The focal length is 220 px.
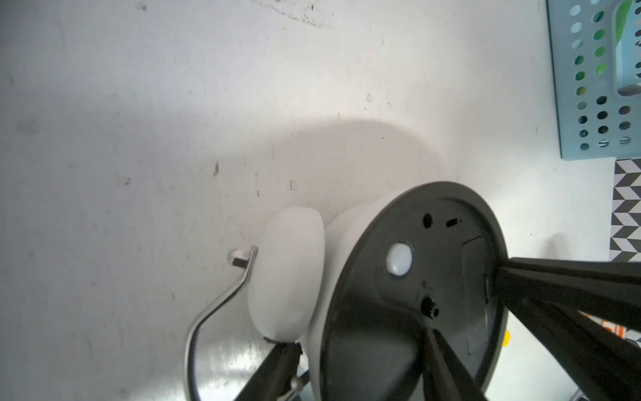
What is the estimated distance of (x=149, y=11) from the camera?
91 mm

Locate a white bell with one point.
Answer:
[288,278]

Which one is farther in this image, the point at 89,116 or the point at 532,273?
the point at 532,273

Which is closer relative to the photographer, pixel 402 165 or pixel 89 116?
pixel 89 116

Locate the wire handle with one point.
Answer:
(208,311)

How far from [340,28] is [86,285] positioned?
168mm

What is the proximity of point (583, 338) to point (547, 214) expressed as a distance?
222mm

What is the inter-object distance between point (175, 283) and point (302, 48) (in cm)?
12.6

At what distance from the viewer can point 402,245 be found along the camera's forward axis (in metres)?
0.098

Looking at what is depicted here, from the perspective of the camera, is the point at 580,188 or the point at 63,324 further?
the point at 580,188

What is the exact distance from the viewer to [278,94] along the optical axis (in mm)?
117

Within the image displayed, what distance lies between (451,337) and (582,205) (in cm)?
36.4

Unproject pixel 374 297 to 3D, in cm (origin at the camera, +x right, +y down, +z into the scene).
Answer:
(1.9, 3.5, 9.3)

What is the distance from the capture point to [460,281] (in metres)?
0.118

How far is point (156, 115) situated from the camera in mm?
93

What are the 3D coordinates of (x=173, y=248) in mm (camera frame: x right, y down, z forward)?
(-67, 17, 96)

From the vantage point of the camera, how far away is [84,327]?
0.274 ft

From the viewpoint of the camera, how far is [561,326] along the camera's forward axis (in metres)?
0.107

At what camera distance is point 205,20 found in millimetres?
100
